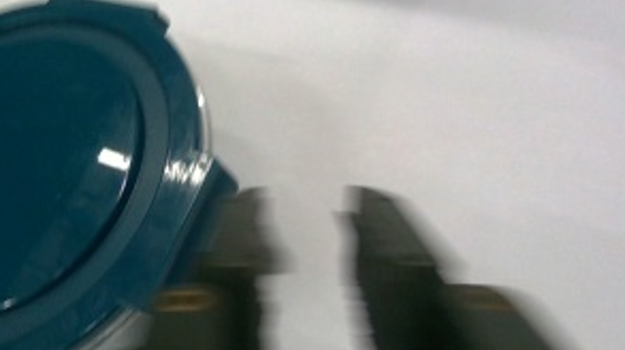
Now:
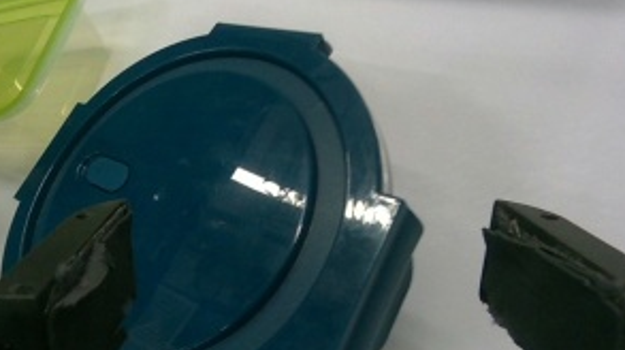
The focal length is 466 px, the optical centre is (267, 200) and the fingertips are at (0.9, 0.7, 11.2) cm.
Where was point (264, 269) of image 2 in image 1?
[88, 225]
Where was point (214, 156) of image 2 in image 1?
[45, 121]
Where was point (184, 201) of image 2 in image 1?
[12, 164]
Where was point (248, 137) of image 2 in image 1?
[80, 103]
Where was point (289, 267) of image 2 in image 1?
[112, 222]
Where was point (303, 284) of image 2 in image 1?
[125, 236]
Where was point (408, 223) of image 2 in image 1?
[221, 177]
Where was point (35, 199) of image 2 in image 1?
out of view
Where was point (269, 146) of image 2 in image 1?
[100, 111]
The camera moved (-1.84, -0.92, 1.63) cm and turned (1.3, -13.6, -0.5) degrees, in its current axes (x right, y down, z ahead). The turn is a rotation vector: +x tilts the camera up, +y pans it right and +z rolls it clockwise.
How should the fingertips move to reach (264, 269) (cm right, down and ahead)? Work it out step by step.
Match in image 1: (88, 225)
Lens distortion: small
With the camera's turn undone = (88, 225) rotated by (-1.3, 13.6, 0.5) degrees = (206, 233)
Disparity in x = 206 - 264 = -58 px
Pixels from centre = 206 - 267 = -61 px
Depth = (focal length * move right - pixels from centre * move ahead) / disparity = (466 * (-1.84) - (-61) * 1.63) / (-58) = (-857.44 - (-99.43)) / (-58) = -758.01 / (-58) = 13.1 cm
Right of the camera = (x - centre x) * depth / focal length = (264 - 267) * 13.1 / 466 = -0.1 cm
Down from the camera = (y - centre y) * depth / focal length = (269 - 200) * 13.1 / 466 = 1.9 cm
From the fingertips = (right, down, depth) - fingertips = (-0.1, 1.9, 13.1) - (0.9, 0.7, 11.2) = (-1.0, 1.2, 1.9) cm
If I closed now, would that point be between the fingertips? no
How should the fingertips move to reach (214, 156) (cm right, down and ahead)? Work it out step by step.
Match in image 1: (45, 121)
Lens distortion: small
With the camera's turn undone = (45, 121) rotated by (-1.3, 13.6, 0.5) degrees = (170, 136)
Disparity in x = 170 - 214 = -44 px
Pixels from centre = 170 - 267 = -97 px
Depth = (focal length * move right - pixels from centre * move ahead) / disparity = (466 * (-1.84) - (-97) * 1.63) / (-44) = (-857.44 - (-158.11)) / (-44) = -699.33 / (-44) = 15.9 cm
Right of the camera = (x - centre x) * depth / focal length = (214 - 267) * 15.9 / 466 = -1.8 cm
Down from the camera = (y - centre y) * depth / focal length = (156 - 200) * 15.9 / 466 = -1.5 cm
From the fingertips = (right, down, depth) - fingertips = (-1.8, -1.5, 15.9) - (0.9, 0.7, 11.2) = (-2.7, -2.2, 4.7) cm
If I closed now, would that point be between the fingertips? no
